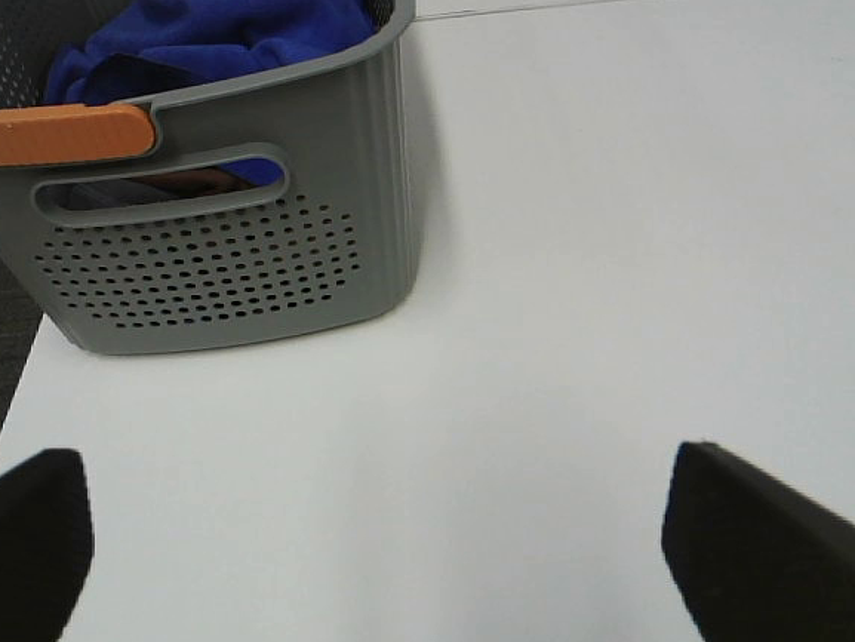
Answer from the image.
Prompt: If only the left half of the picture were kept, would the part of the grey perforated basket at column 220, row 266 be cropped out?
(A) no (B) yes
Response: (A) no

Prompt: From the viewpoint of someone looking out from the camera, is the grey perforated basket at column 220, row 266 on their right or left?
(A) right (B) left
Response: (B) left

